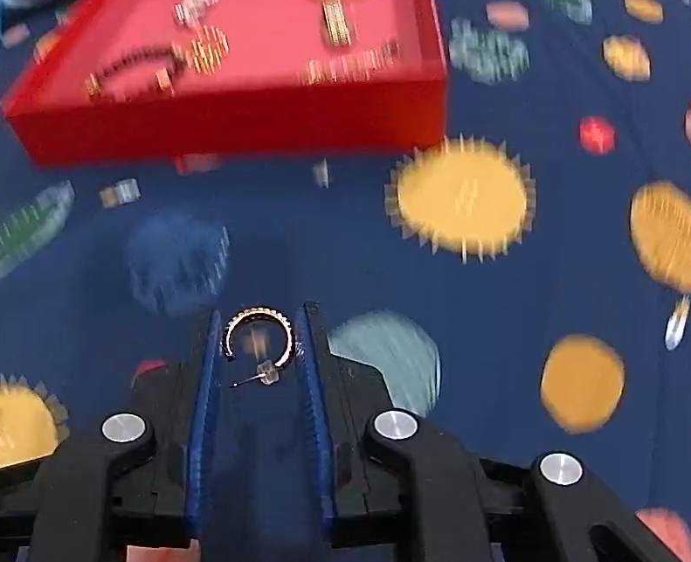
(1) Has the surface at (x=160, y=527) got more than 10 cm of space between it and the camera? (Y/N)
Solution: N
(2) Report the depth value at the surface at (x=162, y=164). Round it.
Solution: 27 cm
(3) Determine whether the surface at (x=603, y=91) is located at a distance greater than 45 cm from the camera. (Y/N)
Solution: N
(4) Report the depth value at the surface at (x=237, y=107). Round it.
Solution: 24 cm
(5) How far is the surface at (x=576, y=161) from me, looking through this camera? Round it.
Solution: 25 cm
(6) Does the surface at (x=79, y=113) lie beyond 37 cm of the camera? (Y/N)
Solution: N
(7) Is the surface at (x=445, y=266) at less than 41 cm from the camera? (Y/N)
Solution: Y
